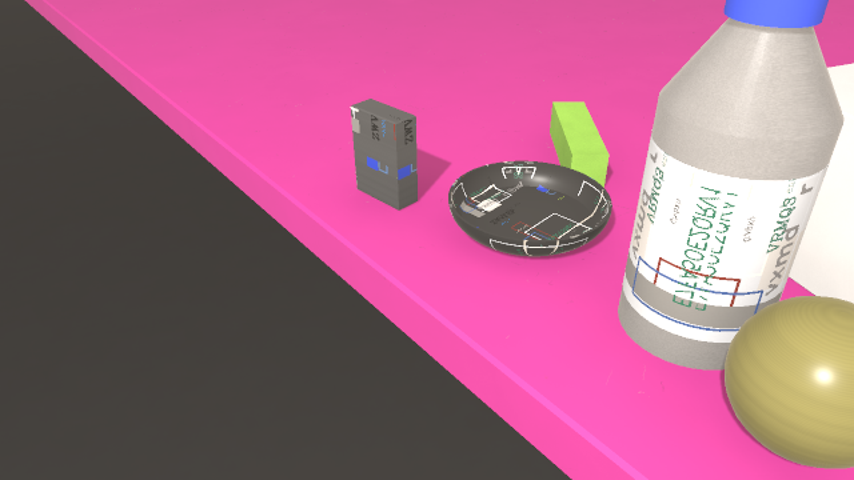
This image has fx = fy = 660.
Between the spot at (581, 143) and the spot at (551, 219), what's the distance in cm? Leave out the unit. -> 6.5
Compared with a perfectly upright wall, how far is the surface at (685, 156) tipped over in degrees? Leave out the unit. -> 0
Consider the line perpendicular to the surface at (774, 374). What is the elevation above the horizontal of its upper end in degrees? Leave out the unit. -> 27
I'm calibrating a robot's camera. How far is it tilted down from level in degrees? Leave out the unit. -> 33
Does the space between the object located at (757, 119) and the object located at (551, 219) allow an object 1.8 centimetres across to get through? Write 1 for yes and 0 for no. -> 1
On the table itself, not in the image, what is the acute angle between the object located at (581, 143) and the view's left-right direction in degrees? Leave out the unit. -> 89
